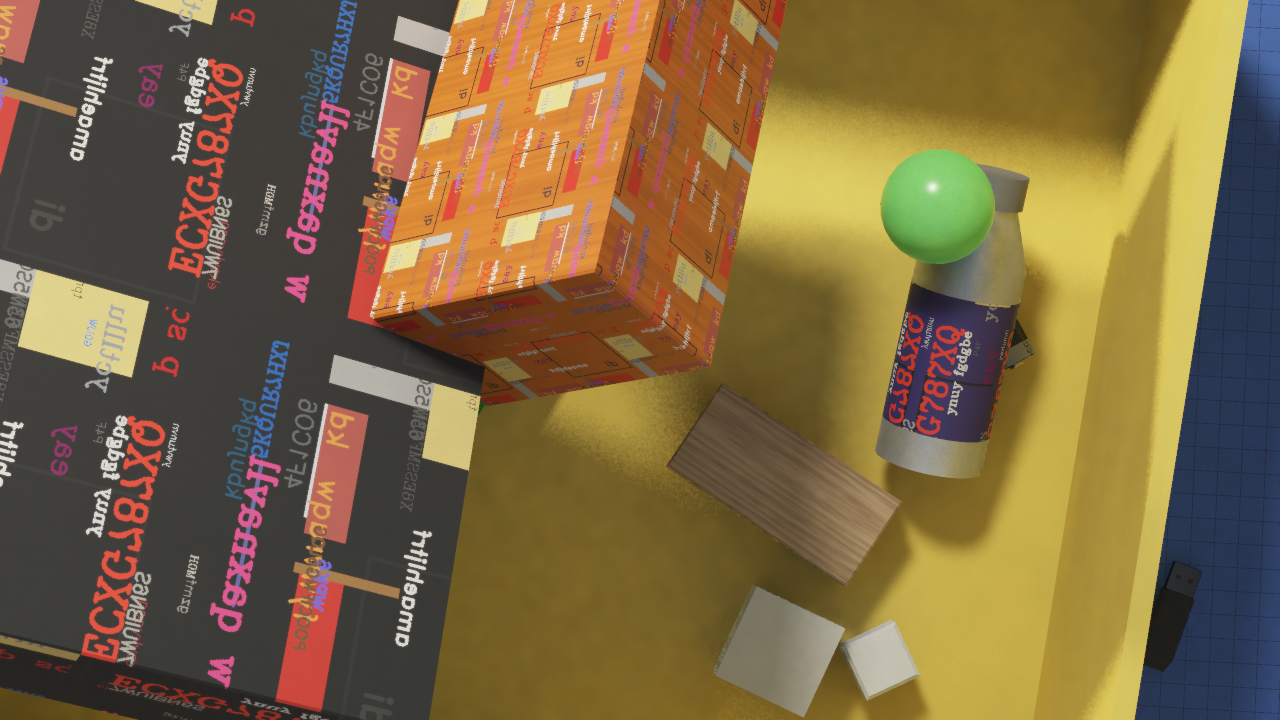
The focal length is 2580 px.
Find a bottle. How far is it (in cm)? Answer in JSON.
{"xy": [957, 347], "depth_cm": 100.6}
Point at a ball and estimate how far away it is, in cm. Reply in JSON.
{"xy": [937, 206], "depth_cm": 96.4}
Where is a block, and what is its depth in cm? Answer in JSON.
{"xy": [784, 484], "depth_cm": 102.9}
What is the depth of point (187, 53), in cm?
87.5
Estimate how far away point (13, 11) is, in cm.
85.5
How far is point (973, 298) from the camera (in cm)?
100.1
